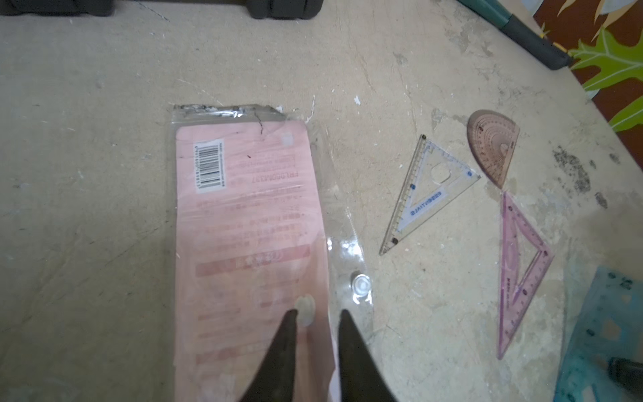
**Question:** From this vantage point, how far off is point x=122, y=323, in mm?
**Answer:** 107 mm.

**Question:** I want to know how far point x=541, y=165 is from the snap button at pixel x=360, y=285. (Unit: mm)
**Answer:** 255 mm.

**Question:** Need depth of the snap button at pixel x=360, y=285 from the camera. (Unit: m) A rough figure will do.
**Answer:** 0.15 m.

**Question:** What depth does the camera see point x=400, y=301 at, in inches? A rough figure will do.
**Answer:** 6 in.

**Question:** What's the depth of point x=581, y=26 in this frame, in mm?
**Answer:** 389 mm.

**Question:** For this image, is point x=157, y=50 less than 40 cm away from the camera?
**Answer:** Yes.

